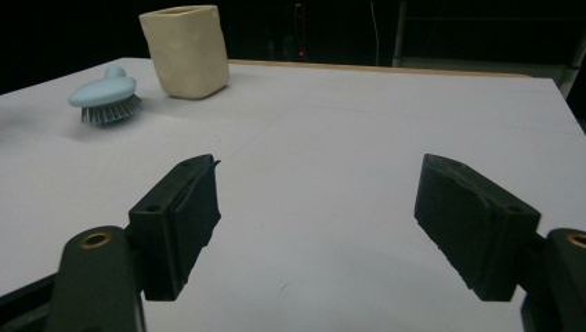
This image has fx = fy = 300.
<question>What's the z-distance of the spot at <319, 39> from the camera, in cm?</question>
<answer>It's 177.1 centimeters away.</answer>
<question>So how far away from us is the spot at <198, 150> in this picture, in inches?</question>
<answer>Roughly 11.4 inches from the viewpoint.</answer>
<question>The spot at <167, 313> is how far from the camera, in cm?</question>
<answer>That's 15.0 centimeters.</answer>
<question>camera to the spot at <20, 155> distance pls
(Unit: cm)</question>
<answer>Around 30.9 centimeters.</answer>
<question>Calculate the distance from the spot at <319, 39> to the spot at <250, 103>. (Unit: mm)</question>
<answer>I'd say 1552 millimeters.</answer>
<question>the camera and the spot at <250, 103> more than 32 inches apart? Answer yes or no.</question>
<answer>No.</answer>
